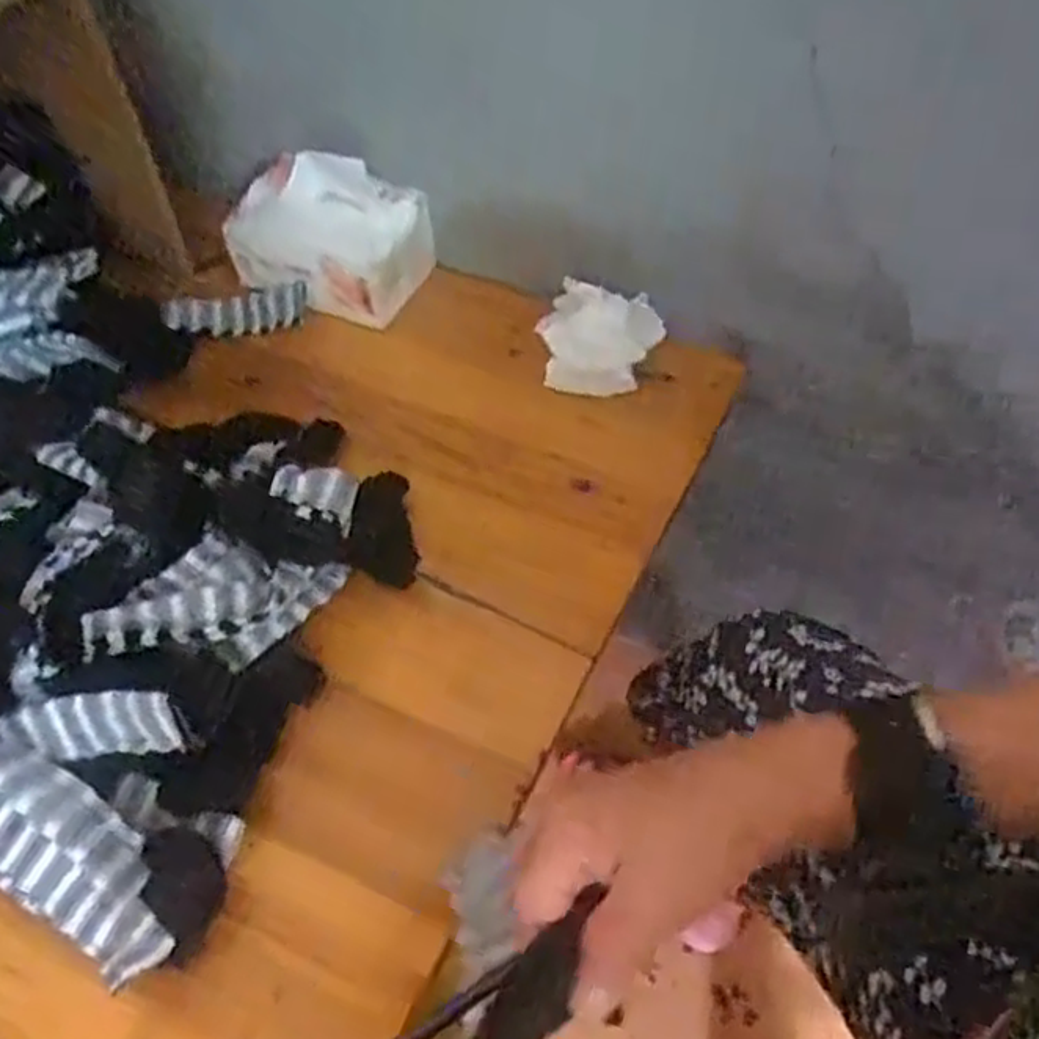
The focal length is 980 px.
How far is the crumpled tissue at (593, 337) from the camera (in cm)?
69.8
